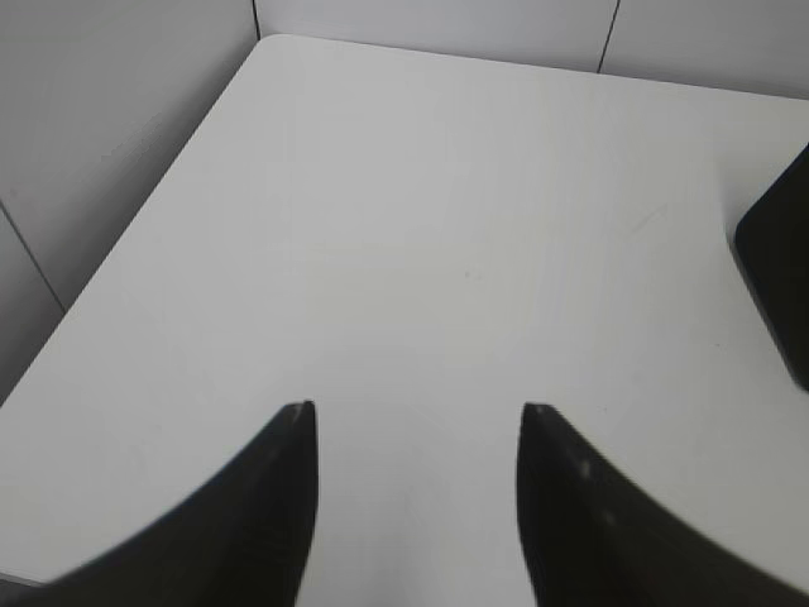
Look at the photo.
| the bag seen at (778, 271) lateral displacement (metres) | 0.25 right |
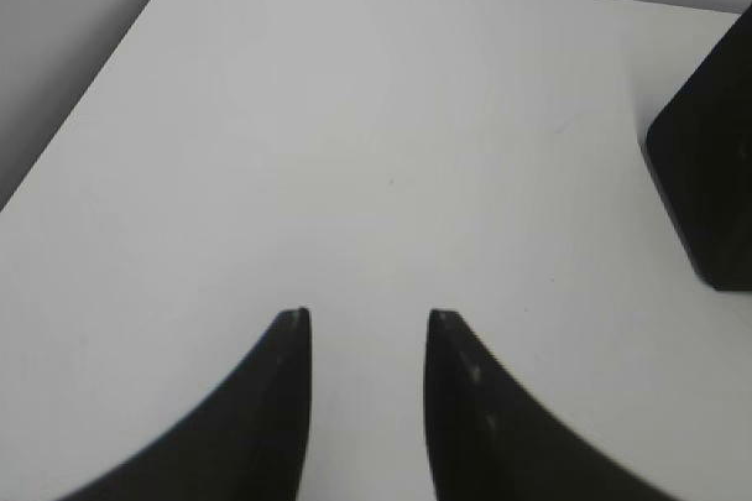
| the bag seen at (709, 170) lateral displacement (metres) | 0.23 right |
